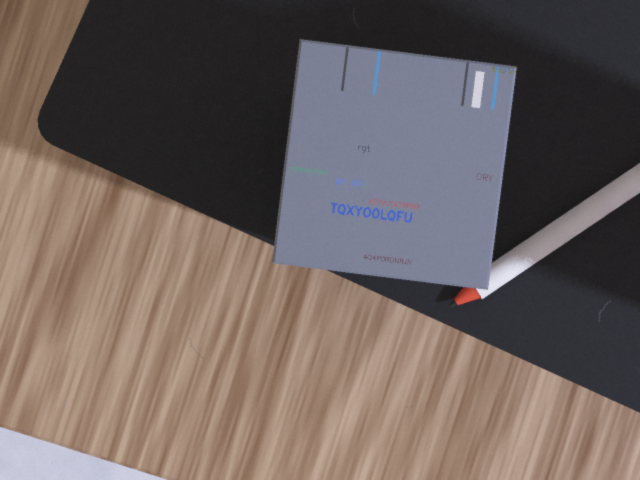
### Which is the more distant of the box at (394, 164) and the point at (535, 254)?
The point at (535, 254)

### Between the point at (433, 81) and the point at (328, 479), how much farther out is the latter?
20.4 centimeters

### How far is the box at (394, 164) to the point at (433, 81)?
2.9 centimeters

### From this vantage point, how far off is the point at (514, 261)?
63.3 centimeters

